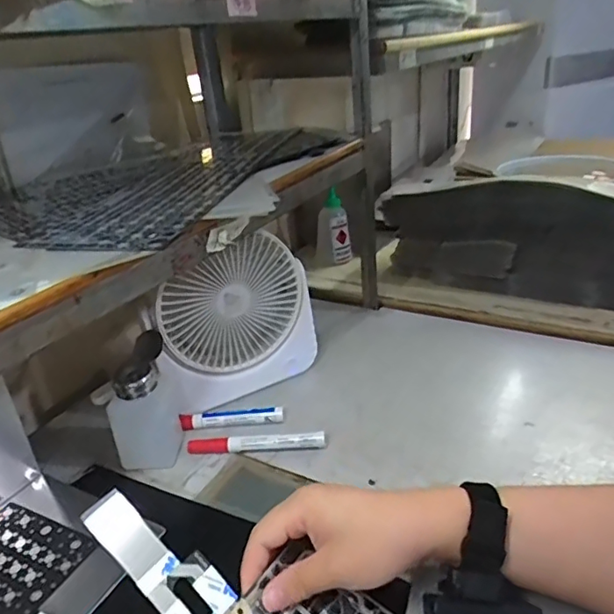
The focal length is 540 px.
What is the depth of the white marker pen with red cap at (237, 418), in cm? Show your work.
Opposite edges: (179, 422), (284, 414)
Real size across the line of sight ≈ 11.2 cm
Apparent size = √((284 − 179)² + (422 − 414)²) = 105 px
Depth = focal length × real size / apparent size = 540 × 11.2 / 105 = 57.6 cm
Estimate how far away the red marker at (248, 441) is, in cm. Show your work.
Opposite edges: (186, 447), (326, 439)
Real size across the line of sight ≈ 14.0 cm
Apparent size = √((326 − 186)² + (447 − 439)²) = 140 px
Depth = focal length × real size / apparent size = 540 × 14.0 / 140 = 54.0 cm
